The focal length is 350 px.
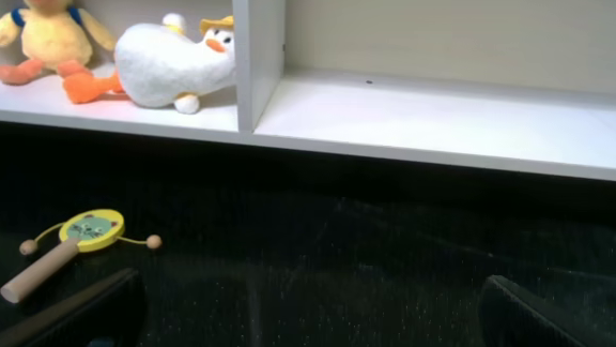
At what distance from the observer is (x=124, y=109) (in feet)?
1.117

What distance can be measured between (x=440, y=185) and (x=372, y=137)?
0.148 m

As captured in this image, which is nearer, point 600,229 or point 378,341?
point 378,341

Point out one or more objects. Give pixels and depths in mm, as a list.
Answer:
- white goose plush (175, 65): 321 mm
- black mat (401, 254): 323 mm
- small rattle drum (74, 241): 297 mm
- yellow duck plush (45, 28): 378 mm
- white shelf (258, 48): 304 mm

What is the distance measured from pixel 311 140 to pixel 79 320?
251 mm

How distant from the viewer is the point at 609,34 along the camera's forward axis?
40.8 centimetres

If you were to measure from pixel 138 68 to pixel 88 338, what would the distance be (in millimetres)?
299

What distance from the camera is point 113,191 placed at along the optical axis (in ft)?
1.243

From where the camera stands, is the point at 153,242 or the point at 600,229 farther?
the point at 600,229

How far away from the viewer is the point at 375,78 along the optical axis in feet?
1.483

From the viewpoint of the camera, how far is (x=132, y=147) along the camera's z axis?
1.491 ft

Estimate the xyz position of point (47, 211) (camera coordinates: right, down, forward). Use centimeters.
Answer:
(-25.7, 3.8, 34.7)

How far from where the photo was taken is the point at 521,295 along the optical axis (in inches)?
3.29

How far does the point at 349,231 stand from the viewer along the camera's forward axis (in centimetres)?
34.4

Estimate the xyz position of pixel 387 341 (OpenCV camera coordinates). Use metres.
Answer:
(0.057, 0.120, 0.251)

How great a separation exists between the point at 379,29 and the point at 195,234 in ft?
1.056

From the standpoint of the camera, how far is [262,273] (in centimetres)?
29.6
